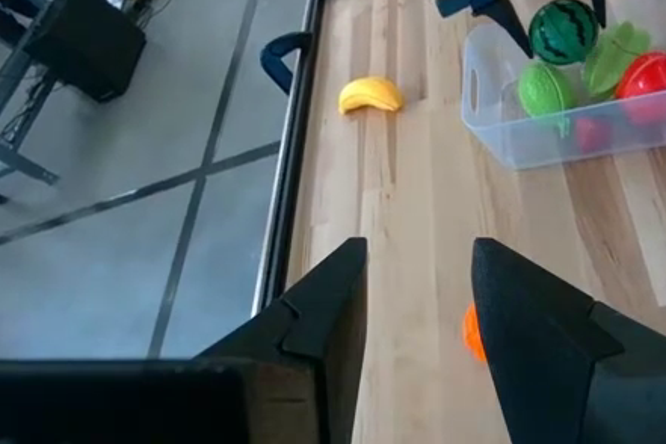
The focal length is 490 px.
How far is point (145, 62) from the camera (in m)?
3.327
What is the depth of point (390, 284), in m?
0.493
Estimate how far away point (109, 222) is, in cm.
249.9
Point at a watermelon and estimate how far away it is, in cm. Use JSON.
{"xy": [562, 29], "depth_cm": 43.2}
